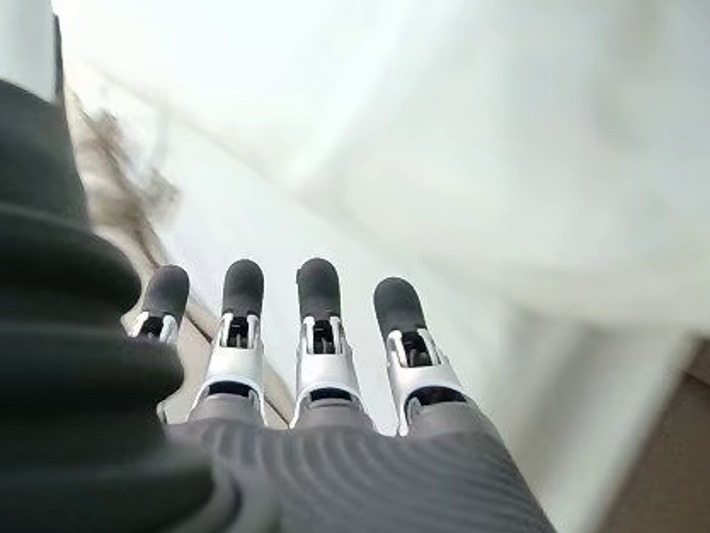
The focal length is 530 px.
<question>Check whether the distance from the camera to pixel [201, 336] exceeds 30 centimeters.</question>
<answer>Yes.</answer>
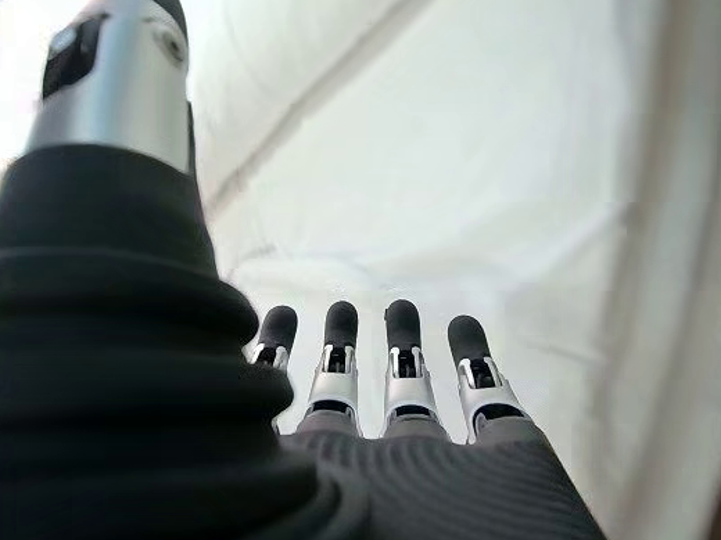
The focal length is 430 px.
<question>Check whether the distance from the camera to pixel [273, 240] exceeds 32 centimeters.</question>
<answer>Yes.</answer>
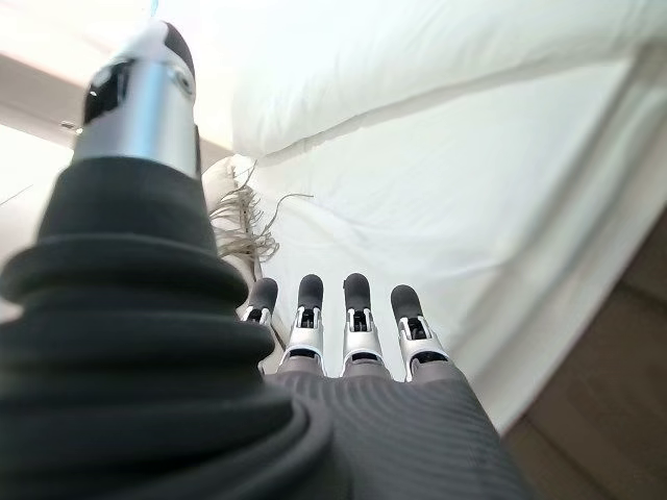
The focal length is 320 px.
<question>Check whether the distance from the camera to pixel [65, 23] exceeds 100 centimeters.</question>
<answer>Yes.</answer>
